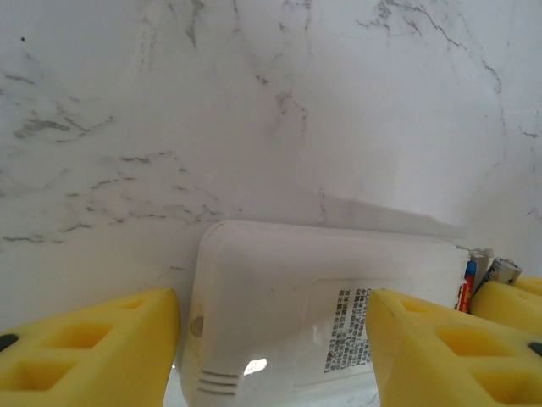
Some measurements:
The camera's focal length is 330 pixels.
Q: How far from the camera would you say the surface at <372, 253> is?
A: Approximately 0.100 meters.
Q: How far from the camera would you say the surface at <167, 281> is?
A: Approximately 0.091 meters.
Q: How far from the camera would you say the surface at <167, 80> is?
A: Approximately 0.082 meters.
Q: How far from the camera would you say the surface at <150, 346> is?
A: Approximately 0.076 meters.
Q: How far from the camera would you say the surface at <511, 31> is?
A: Approximately 0.137 meters.
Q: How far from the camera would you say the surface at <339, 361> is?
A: Approximately 0.099 meters.
